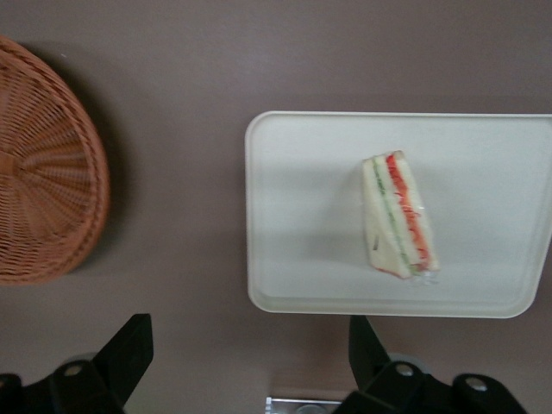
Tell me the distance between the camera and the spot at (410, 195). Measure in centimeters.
36.3 centimeters.
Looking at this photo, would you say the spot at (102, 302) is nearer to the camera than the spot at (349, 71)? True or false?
False.
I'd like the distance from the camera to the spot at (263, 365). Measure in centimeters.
50.1 centimeters.
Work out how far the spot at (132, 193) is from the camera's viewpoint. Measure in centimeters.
42.7 centimeters.
